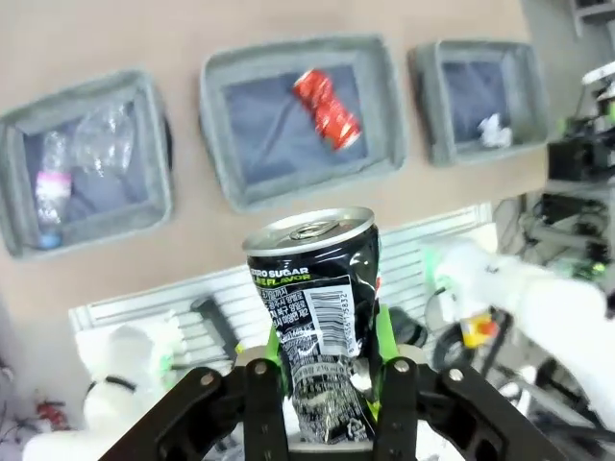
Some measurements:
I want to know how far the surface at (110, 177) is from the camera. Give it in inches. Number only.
18.4
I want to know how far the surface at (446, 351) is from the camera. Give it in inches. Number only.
34.2
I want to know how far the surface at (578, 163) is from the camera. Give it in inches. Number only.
55.7
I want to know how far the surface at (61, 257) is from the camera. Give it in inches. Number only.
18.4
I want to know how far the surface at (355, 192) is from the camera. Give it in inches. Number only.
23.1
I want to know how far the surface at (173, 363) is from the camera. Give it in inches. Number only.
26.3
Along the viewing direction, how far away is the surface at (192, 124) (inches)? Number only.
19.3
